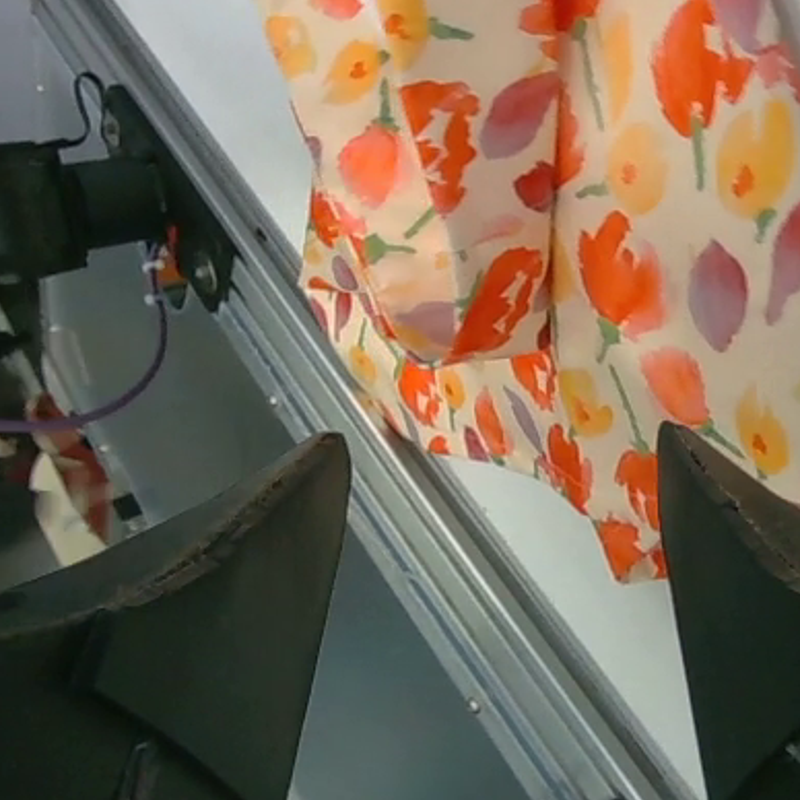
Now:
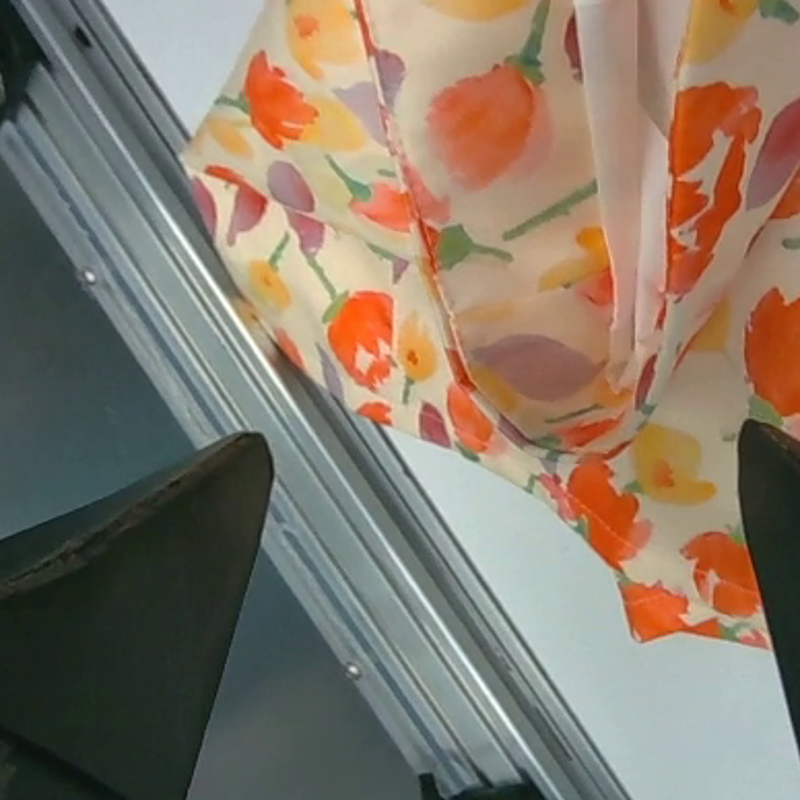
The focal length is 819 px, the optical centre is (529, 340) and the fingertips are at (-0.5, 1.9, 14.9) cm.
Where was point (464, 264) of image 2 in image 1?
[384, 259]
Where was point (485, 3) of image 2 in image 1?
[351, 91]
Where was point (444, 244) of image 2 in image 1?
[368, 248]
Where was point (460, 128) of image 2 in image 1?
[357, 170]
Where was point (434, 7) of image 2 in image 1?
[328, 103]
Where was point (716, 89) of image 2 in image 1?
[425, 85]
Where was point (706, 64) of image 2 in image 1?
[408, 71]
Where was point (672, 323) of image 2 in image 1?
[451, 238]
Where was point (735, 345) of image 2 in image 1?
[579, 284]
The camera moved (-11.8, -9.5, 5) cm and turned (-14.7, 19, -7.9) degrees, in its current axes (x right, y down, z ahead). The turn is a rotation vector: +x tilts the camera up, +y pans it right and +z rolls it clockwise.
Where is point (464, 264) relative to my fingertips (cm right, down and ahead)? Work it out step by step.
In image 1: (384, 259)
Lens distortion: small
Corrected for the turn = (384, 259) rotated by (14.7, -19, 7.9) degrees = (84, -36)
Parallax in x = 84 - 464 = -380 px
Pixels from centre = 84 - 529 = -445 px
Depth = (focal length * move right - pixels from centre * move ahead) / parallax = (819 * (-11.8) - (-445) * 5) / (-380) = (-9664.2 - (-2225)) / (-380) = -7439.2 / (-380) = 19.6 cm
Right of the camera = (x - centre x) * depth / focal length = (464 - 529) * 19.6 / 819 = -1.6 cm
Down from the camera = (y - centre y) * depth / focal length = (264 - 340) * 19.6 / 819 = -1.8 cm
Offset = (right, down, depth) - fingertips = (-1.6, -1.8, 19.6) - (-0.5, 1.9, 14.9) = (-1.1, -3.7, 4.7) cm
Is that point where the fingertips would close? no
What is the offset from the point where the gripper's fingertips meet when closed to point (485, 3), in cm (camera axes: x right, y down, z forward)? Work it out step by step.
In image 1: (351, 91)
Lens distortion: small
Corrected for the turn = (351, 91) rotated by (14.7, -19, 7.9) degrees = (47, -278)
Parallax in x = 47 - 485 = -438 px
Pixels from centre = 47 - 529 = -482 px
Depth = (focal length * move right - pixels from centre * move ahead) / parallax = (819 * (-11.8) - (-482) * 5) / (-438) = (-9664.2 - (-2410)) / (-438) = -7254.2 / (-438) = 16.6 cm
Right of the camera = (x - centre x) * depth / focal length = (485 - 529) * 16.6 / 819 = -0.9 cm
Down from the camera = (y - centre y) * depth / focal length = (3 - 340) * 16.6 / 819 = -6.8 cm
Offset = (right, down, depth) - fingertips = (-0.9, -6.8, 16.6) - (-0.5, 1.9, 14.9) = (-0.4, -8.7, 1.7) cm
Is that point where the fingertips would close? no
